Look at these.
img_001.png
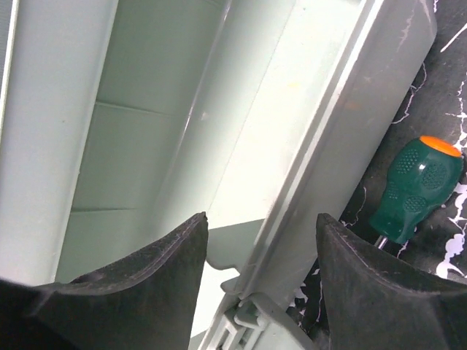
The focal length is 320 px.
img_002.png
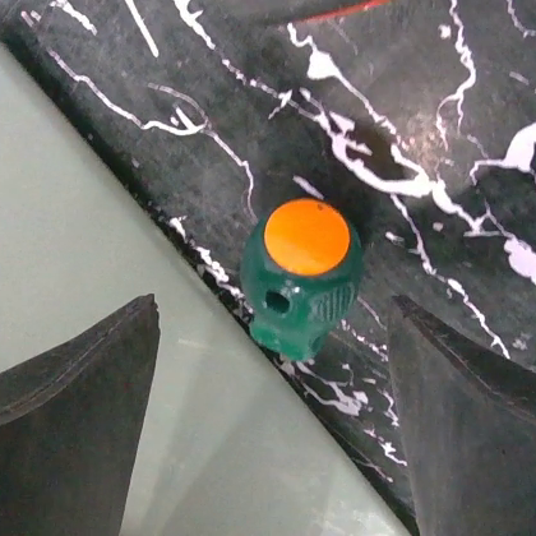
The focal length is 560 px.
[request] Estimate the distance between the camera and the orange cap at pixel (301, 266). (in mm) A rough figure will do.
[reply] 137
